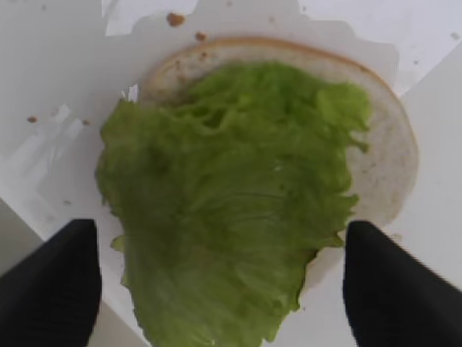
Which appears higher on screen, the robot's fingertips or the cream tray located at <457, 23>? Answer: The cream tray located at <457, 23>.
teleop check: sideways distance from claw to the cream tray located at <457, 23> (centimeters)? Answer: 6.6 centimeters to the right.
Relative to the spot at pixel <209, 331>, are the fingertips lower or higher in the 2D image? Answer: Higher.
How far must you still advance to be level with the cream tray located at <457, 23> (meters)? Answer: 0.038 meters.
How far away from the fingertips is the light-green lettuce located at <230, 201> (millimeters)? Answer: 16 millimeters.
